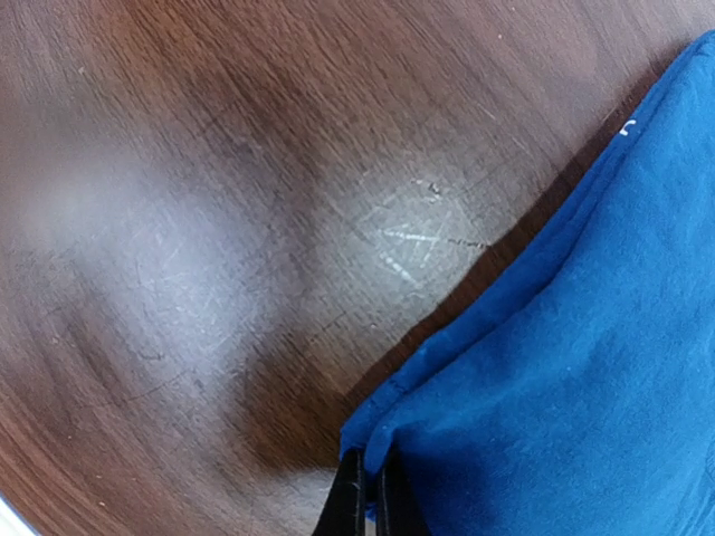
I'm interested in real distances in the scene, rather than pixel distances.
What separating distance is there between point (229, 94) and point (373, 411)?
84mm

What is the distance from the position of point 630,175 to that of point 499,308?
0.162 feet

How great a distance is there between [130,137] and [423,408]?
0.096 m

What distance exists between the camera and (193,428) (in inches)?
3.53

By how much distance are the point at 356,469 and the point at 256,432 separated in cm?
3.0

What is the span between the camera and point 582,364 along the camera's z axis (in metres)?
0.081

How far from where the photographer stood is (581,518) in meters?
0.081

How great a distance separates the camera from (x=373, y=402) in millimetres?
89

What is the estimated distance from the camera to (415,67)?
0.268ft

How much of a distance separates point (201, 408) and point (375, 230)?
64 millimetres

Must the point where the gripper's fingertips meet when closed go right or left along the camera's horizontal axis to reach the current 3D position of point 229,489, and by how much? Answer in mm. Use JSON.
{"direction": "left", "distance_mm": 41}

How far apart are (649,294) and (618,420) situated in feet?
0.118

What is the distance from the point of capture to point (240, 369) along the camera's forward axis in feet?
0.290

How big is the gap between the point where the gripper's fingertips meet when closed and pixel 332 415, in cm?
1.8

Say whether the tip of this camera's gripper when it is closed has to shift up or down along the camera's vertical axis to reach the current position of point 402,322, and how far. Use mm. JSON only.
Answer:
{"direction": "up", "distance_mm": 41}

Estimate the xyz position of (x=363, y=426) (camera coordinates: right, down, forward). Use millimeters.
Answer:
(0, 40, 88)

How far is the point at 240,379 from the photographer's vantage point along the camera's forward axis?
0.291 feet

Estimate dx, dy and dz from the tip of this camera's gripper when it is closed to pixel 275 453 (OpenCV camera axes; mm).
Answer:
(-26, -3, 1)

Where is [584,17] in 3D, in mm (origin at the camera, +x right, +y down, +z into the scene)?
(66, -74, 82)

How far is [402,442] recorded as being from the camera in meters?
0.085

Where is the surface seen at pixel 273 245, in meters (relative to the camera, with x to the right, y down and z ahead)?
(-0.021, -0.005, 0.085)

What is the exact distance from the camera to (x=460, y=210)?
88 mm
